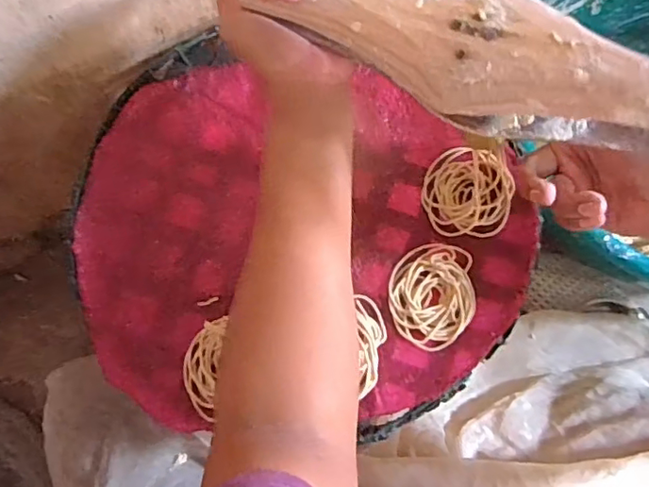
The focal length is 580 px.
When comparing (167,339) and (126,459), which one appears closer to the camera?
(167,339)

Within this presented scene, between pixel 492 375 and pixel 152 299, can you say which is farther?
pixel 492 375

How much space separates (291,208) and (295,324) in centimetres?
7.1

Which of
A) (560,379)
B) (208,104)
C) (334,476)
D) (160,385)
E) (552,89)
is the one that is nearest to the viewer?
(552,89)

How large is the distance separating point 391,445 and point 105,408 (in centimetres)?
26.4

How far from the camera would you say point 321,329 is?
1.126 feet

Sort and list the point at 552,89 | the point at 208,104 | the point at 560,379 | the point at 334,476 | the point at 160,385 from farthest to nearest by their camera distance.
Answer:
the point at 560,379, the point at 208,104, the point at 160,385, the point at 334,476, the point at 552,89

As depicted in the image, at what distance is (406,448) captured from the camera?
496 millimetres

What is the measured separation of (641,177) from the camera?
0.378 meters

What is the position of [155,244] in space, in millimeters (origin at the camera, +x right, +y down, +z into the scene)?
(-134, 1, 449)

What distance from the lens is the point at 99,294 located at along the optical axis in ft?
1.398

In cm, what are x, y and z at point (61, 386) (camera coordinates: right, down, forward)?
(-26.4, 14.4, 56.6)

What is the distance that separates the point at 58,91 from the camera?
0.503 metres

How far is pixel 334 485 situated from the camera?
0.319 meters

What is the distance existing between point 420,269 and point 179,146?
21.9 centimetres

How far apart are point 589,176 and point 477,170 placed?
0.082 metres

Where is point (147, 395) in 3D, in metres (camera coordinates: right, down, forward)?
(-0.128, 0.110, 0.410)

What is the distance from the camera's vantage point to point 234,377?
33.6cm

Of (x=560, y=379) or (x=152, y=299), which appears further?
(x=560, y=379)

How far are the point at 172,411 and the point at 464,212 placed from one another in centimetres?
26.7

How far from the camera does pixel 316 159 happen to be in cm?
36.2

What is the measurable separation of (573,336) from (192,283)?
39.6 centimetres

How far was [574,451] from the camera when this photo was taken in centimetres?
48.1
